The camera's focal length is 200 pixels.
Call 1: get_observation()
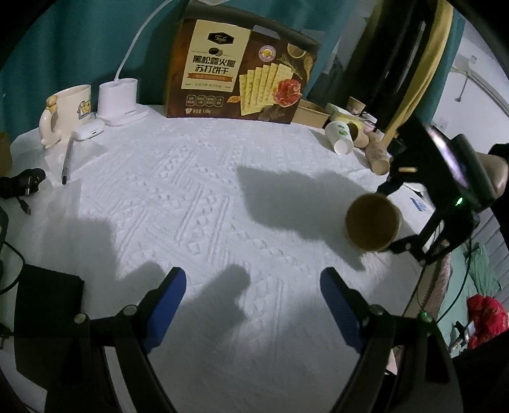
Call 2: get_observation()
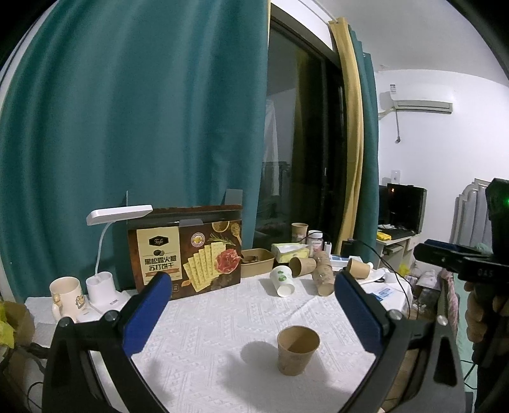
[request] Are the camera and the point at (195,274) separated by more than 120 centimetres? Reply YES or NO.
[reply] NO
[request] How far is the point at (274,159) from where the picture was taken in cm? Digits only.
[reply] 112.0
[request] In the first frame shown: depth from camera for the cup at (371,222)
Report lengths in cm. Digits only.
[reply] 20.8
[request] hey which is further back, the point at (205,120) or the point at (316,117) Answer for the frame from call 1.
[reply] point at (316,117)
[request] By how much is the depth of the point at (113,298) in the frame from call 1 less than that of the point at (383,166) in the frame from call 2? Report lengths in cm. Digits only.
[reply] 173.8
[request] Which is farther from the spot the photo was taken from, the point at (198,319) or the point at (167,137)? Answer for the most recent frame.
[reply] point at (167,137)
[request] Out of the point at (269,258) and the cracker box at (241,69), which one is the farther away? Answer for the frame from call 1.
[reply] cracker box at (241,69)
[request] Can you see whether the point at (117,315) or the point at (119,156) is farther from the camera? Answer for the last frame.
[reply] point at (119,156)
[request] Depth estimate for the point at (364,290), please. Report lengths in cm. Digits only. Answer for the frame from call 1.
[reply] 19.0
